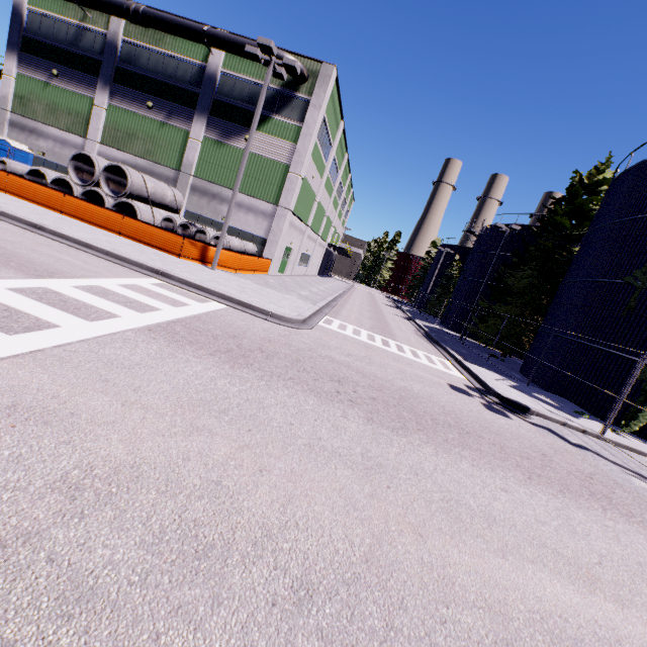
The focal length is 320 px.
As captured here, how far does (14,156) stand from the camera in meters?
24.3

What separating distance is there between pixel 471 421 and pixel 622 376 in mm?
10258

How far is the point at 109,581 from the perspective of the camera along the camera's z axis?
221 cm

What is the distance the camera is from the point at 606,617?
346 centimetres

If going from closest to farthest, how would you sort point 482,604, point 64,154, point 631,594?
1. point 482,604
2. point 631,594
3. point 64,154

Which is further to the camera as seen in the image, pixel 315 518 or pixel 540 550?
pixel 540 550

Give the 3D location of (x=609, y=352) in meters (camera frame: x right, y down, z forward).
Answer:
(12.63, 1.27, 14.30)

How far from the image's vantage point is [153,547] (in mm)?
2527

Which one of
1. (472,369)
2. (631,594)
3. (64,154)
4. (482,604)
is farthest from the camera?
(64,154)

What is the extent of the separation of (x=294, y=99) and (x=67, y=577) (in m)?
27.4

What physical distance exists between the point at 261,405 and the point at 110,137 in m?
29.6

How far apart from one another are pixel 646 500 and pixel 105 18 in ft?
127

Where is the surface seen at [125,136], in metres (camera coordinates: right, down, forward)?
(-15.21, -14.35, 24.89)

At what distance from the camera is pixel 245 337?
8.45 metres

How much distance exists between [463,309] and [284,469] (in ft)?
117

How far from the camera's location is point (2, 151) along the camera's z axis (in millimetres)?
24109

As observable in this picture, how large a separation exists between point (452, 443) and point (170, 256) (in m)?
14.7

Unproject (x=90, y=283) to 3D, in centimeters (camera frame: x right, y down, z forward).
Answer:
(-596, -102, 827)

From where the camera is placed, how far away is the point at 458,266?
5084 centimetres

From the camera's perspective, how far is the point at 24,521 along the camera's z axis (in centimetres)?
239

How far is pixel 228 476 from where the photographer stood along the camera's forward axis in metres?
3.52

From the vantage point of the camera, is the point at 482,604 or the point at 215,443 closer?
the point at 482,604

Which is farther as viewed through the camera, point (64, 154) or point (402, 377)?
point (64, 154)
